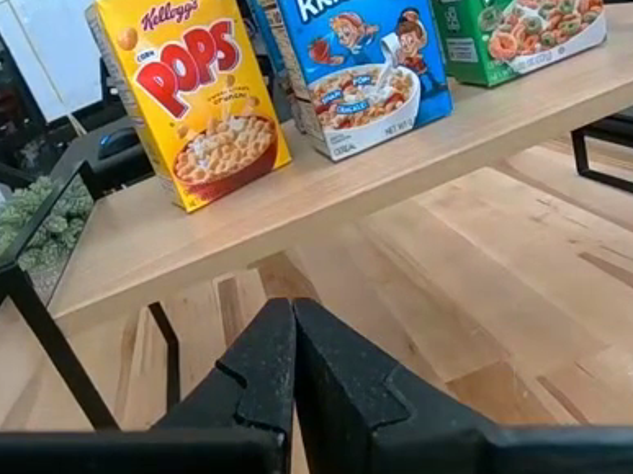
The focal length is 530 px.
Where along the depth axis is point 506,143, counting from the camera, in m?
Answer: 0.254
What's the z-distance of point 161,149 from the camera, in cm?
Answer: 27.8
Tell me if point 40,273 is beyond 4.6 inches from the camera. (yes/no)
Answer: Yes
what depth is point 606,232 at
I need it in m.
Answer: 0.422
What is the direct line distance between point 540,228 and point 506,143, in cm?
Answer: 22.5
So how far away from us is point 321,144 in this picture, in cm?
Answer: 30.1
